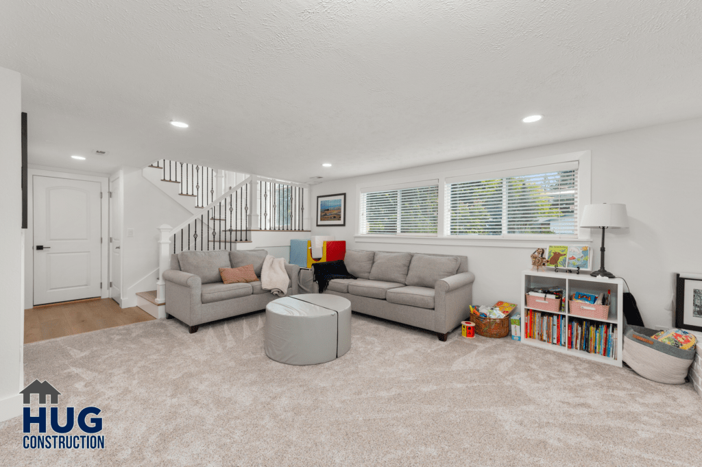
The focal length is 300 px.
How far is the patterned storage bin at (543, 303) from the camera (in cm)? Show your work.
Edge pixels: (526, 300), (560, 305)
Real size: about 35.7 cm
Apparent size = sqrt((560 - 526)^2 + (305 - 300)^2) = 34 px
Depth = focal length * real size / apparent size = 300 * 35.7 / 34 = 315.0 cm
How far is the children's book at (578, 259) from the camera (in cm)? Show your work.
Edge pixels: (580, 245), (580, 268)
Real size: about 24.7 cm
Apparent size = 268 - 245 = 23 px
Depth = focal length * real size / apparent size = 300 * 24.7 / 23 = 322.2 cm
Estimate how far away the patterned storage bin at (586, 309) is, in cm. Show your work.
Edge pixels: (569, 306), (608, 313)
Real size: about 37.6 cm
Apparent size = sqrt((608 - 569)^2 + (313 - 306)^2) = 40 px
Depth = focal length * real size / apparent size = 300 * 37.6 / 40 = 282.0 cm
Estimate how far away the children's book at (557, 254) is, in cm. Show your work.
Edge pixels: (558, 245), (558, 266)
Real size: about 23.0 cm
Apparent size = 266 - 245 = 21 px
Depth = focal length * real size / apparent size = 300 * 23.0 / 21 = 328.6 cm
